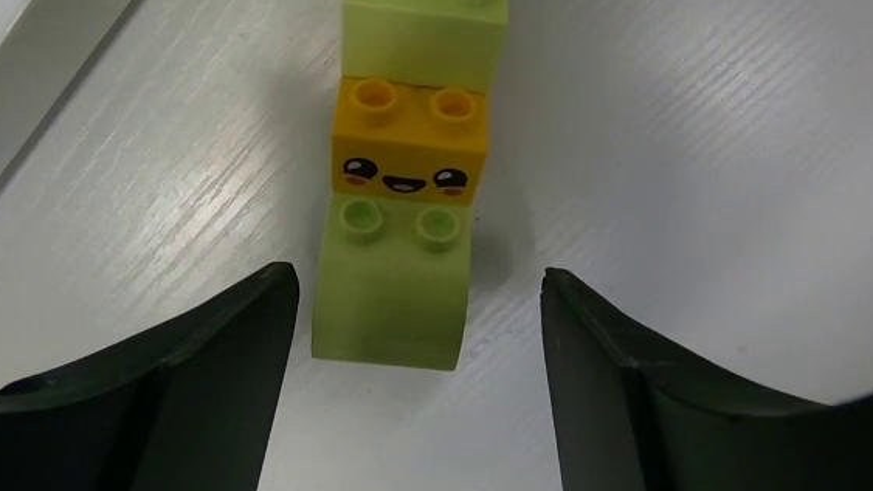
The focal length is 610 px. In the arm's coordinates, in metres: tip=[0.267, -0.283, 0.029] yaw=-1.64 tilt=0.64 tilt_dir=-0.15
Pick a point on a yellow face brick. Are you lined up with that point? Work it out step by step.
Yellow face brick: at (407, 141)
Where the gripper would land if lowered vertically: (411, 281)
Gap right in the image ≈ -0.002 m
Gap up in the image ≈ 0.037 m
Image right, in the arm's axes = (cos(yaw), sin(yaw)) = (cos(-1.64), sin(-1.64)) = (-0.069, -0.998)
Image up, in the arm's axes = (-sin(yaw), cos(yaw)) = (0.998, -0.069)
Move = gap right * image right + gap up * image up = -0.002 * (-0.069, -0.998) + 0.037 * (0.998, -0.069) = (0.037, -0.001) m
Goal = tip + move = (0.267, -0.283) + (0.037, -0.001) = (0.304, -0.284) m
Distance to move = sqrt(0.037^2 + (-0.001)^2) = 0.037 m
Lined up (within 0.02 m)? 0.037 >= 0.02, so no
